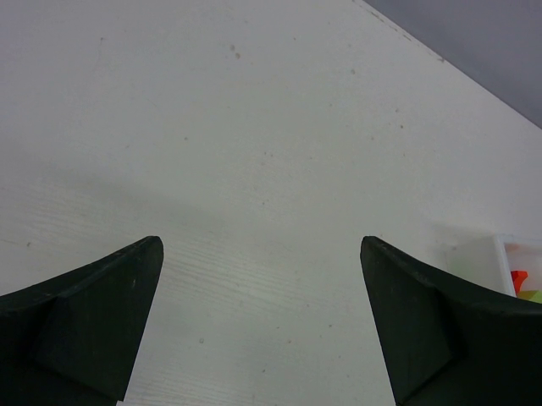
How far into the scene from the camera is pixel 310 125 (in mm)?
396

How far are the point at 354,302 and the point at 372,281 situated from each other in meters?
0.236

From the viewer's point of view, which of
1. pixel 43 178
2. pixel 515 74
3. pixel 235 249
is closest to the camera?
pixel 43 178

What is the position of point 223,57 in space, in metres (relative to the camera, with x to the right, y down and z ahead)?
(-0.059, -0.165, 0.367)

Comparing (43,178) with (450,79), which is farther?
(450,79)

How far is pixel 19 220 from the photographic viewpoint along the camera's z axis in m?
0.241

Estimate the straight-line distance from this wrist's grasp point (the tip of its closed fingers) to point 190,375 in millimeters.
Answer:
171

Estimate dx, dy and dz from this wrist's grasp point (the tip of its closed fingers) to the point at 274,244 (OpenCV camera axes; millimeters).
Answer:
(7, 15, 181)

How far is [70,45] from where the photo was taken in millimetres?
295

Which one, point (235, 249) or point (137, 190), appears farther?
point (235, 249)

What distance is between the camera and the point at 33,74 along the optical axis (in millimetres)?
274

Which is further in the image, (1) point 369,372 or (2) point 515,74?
(2) point 515,74

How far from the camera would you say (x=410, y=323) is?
9.6cm

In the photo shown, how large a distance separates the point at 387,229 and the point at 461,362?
351 mm

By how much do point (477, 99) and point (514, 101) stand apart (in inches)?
6.10

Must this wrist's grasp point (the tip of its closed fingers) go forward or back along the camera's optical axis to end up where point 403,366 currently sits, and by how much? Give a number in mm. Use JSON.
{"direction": "back", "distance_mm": 46}

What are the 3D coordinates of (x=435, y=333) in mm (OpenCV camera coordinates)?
(39, 31, 80)

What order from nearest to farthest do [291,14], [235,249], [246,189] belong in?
1. [235,249]
2. [246,189]
3. [291,14]

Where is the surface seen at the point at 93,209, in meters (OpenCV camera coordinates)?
(-0.148, 0.003, 0.265)

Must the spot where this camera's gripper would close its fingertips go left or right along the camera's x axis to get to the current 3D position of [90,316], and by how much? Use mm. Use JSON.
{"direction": "left", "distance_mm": 45}

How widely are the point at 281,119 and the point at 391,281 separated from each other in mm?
297

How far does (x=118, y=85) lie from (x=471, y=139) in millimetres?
531

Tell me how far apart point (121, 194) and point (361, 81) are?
35.1 centimetres

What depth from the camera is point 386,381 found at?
347 mm

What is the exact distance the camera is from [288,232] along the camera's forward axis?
34.0 cm

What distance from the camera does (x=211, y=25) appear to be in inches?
14.63

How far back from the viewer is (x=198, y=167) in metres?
0.316
